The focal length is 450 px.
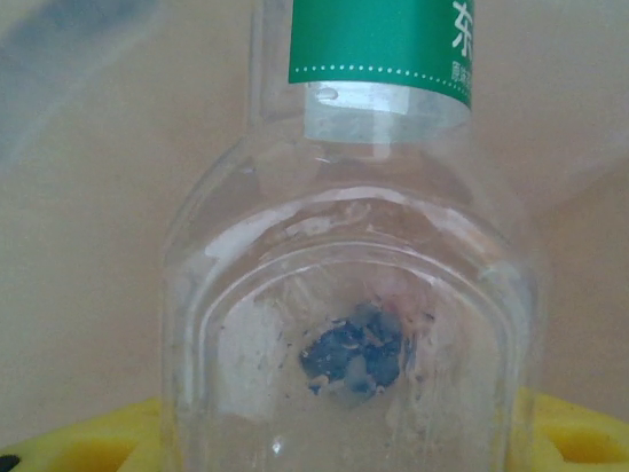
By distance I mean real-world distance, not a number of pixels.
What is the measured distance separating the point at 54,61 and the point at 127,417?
0.124 metres

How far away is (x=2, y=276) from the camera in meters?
0.166

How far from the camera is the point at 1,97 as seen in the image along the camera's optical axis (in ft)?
0.469

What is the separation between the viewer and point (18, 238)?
0.553 feet

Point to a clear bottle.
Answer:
(346,341)

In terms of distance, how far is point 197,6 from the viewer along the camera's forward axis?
15.2cm

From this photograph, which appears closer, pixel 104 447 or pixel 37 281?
pixel 104 447

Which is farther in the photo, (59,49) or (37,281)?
(37,281)

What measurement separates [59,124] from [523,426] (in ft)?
0.554

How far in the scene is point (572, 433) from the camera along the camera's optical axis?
0.068m

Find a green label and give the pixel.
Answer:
[383,20]

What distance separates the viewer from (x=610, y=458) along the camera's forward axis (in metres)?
0.061

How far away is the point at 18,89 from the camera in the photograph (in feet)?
0.476

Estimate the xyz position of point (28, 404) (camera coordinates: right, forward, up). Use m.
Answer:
(-0.108, 0.172, -0.064)

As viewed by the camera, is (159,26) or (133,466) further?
(159,26)

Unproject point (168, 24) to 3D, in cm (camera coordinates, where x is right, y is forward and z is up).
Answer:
(-5.0, 15.6, 7.3)

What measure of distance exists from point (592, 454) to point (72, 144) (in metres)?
0.180

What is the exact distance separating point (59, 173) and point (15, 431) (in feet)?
0.314

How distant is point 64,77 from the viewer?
0.152 metres
